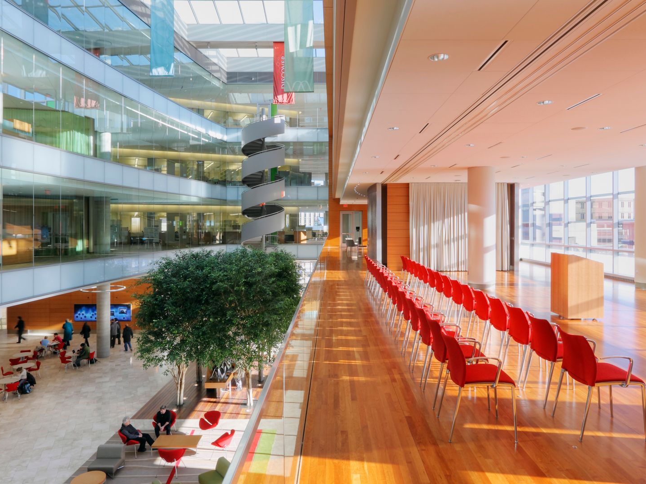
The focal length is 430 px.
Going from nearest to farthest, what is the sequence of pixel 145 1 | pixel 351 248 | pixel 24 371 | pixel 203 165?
pixel 24 371 → pixel 145 1 → pixel 203 165 → pixel 351 248

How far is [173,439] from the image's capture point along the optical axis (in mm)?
10149

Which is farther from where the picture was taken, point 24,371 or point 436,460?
point 24,371

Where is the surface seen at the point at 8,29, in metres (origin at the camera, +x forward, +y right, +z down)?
(10.01, -7.28, -4.92)

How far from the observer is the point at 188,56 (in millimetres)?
20222

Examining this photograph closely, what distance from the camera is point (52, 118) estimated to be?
11.5 m

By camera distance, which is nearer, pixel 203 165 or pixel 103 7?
pixel 103 7

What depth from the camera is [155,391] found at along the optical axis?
1472 centimetres

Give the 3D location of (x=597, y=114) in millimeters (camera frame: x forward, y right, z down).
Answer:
(6118, 3861, -1804)

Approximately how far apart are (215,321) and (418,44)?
12.3 meters

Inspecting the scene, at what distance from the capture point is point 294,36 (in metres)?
6.79

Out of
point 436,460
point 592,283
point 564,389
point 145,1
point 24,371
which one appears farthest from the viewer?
point 145,1

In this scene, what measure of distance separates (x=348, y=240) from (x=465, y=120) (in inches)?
917

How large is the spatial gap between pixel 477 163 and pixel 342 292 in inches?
189

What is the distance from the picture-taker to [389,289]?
7.74 m

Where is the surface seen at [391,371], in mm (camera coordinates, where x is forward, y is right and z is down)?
(5223, 828, 1558)

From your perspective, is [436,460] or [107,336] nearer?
[436,460]

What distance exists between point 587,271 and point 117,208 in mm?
13649

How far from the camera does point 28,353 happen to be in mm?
16857

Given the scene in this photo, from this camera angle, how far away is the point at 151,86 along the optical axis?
55.3 ft

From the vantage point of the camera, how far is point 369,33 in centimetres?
420

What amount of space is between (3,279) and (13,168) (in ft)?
8.57

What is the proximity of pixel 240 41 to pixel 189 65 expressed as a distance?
2.97 metres
